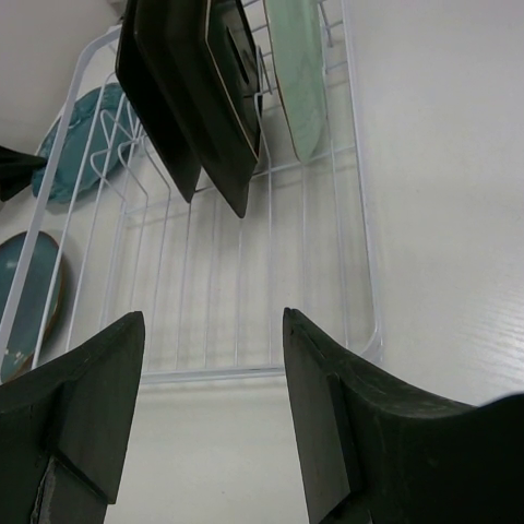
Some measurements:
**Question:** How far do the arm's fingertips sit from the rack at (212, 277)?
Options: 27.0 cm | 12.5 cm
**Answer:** 27.0 cm

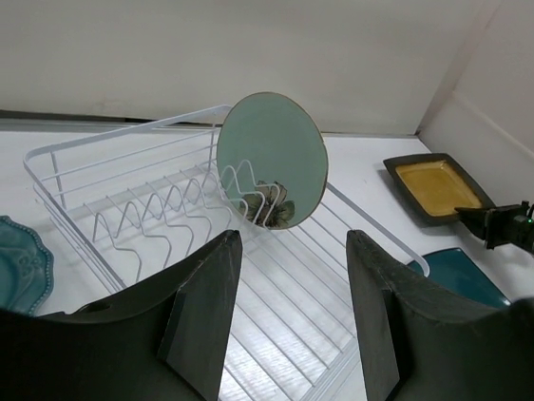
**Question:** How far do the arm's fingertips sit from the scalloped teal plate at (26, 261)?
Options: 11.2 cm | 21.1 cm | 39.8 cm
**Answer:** 39.8 cm

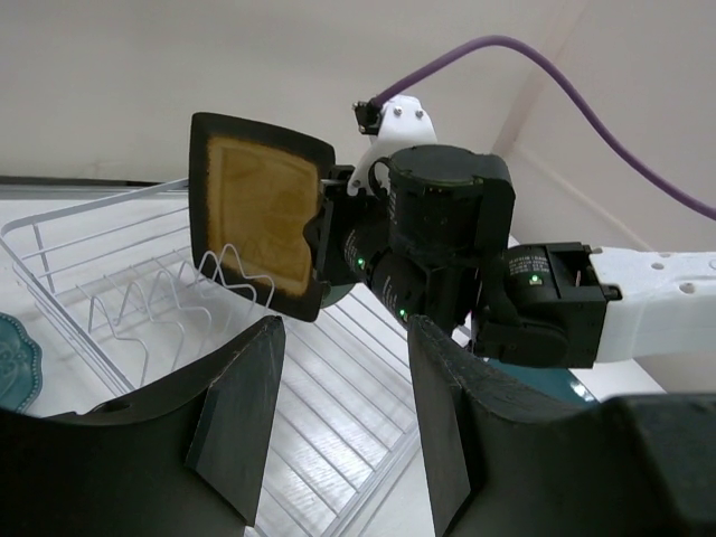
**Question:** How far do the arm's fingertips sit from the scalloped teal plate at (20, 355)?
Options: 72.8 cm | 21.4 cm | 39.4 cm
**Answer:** 39.4 cm

